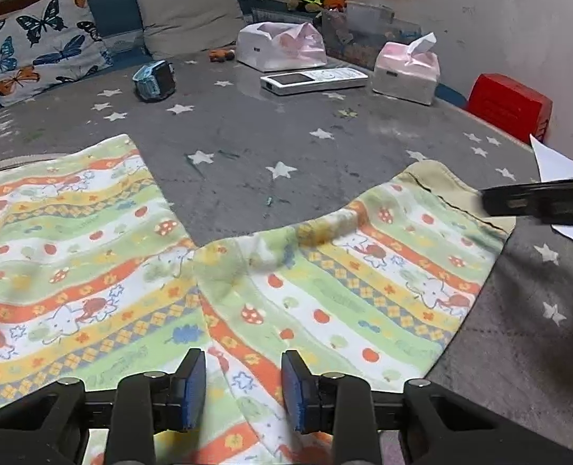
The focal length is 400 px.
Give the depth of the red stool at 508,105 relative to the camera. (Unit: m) 1.191 meters.
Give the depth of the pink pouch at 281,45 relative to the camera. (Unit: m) 0.530 meters.
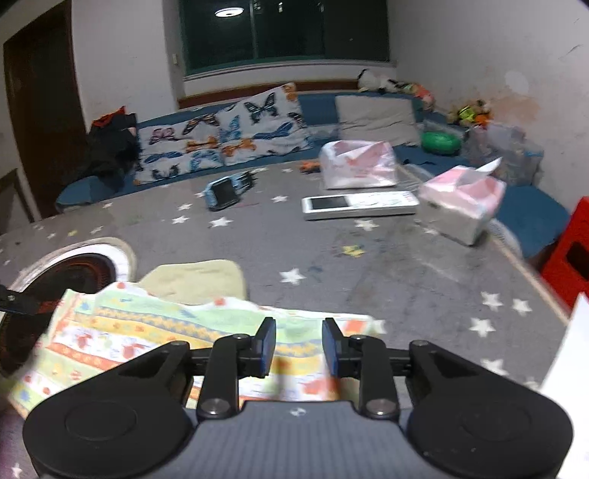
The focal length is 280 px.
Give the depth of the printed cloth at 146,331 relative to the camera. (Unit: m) 0.189 meters.
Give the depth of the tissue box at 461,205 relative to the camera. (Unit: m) 0.285 meters.
